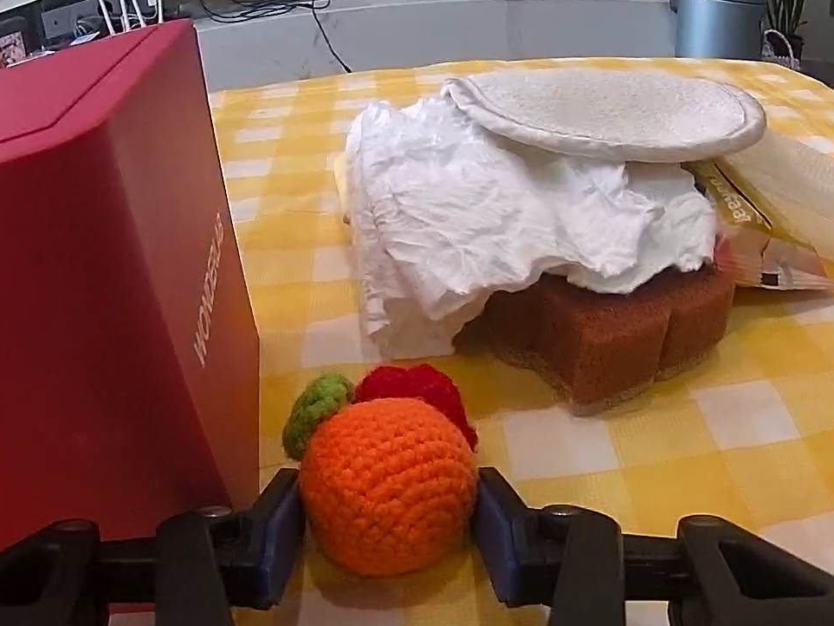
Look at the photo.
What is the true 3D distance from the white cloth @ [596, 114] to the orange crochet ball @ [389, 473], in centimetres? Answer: Roughly 15.6 centimetres in a straight line.
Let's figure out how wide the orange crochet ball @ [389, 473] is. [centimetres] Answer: About 3.5 centimetres across.
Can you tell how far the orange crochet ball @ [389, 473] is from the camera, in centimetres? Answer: The camera is 11.9 centimetres from the orange crochet ball @ [389, 473].
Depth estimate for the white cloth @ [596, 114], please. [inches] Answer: Around 8.3 inches.
